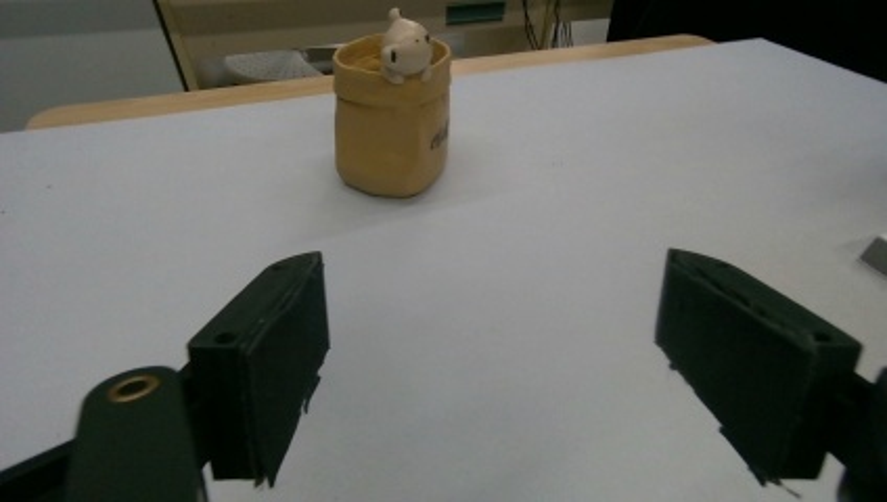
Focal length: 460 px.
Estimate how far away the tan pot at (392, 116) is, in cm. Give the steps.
True span ≈ 6.7 cm
Edges: (335, 103), (448, 103)
Apparent span = 448 - 335 = 113 px
Distance from the camera = focal length × true span / apparent span = 460 × 6.7 / 113 = 27.3 cm
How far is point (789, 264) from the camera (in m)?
0.258
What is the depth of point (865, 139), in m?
0.380
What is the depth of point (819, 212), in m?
0.298
